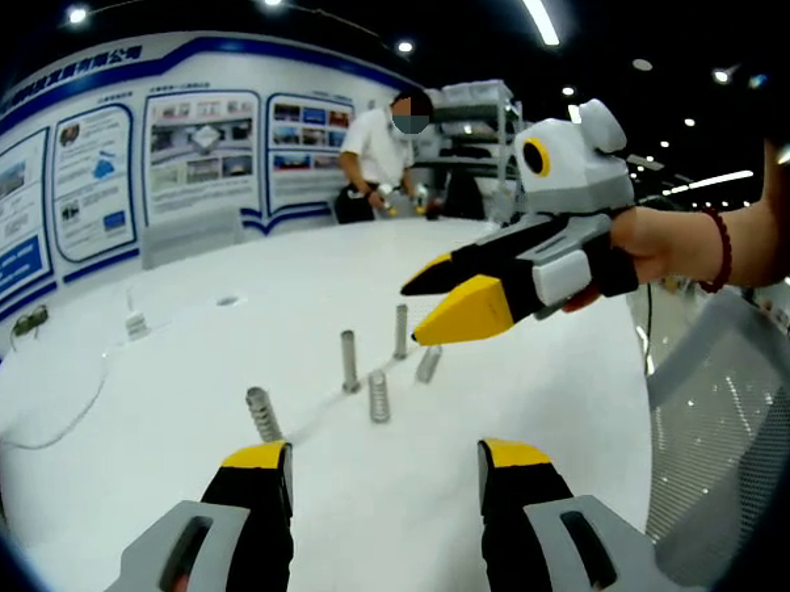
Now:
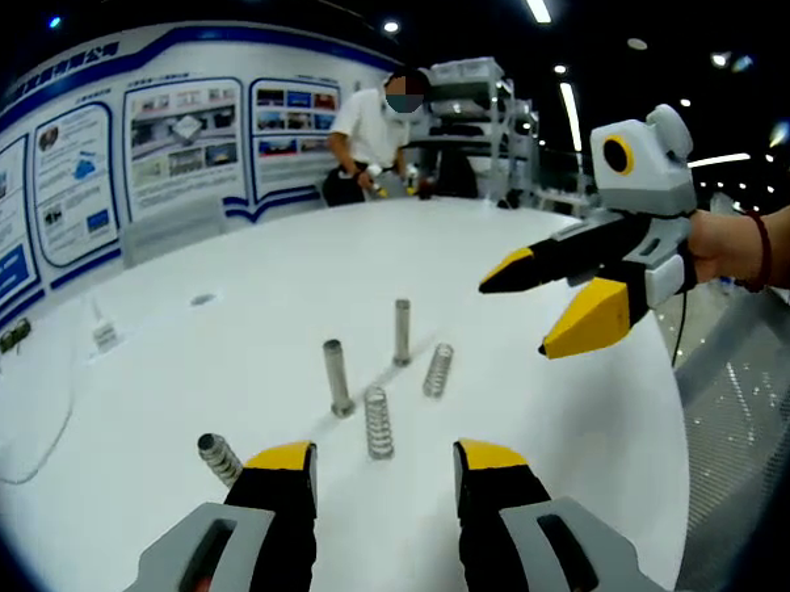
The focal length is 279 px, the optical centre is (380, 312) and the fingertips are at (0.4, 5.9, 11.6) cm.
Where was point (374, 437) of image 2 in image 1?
[376, 409]
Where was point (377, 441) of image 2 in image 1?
[379, 412]
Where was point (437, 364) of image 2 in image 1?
[429, 359]
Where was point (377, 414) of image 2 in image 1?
[379, 392]
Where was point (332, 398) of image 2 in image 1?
[344, 378]
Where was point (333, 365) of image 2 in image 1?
[348, 351]
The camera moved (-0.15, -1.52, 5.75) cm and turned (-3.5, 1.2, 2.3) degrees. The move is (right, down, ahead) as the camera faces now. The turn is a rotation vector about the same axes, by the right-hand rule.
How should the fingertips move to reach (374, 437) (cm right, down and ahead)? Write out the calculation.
In image 1: (376, 409)
Lens distortion: too large to triangulate
Estimated depth ≈ 16.1 cm
Right of the camera ≈ -0.3 cm
Down from the camera ≈ 7.8 cm
Offset = (right, down, depth) - fingertips = (-0.3, 7.8, 16.1) - (0.4, 5.9, 11.6) = (-0.7, 1.9, 4.5) cm
Between the fingers? no
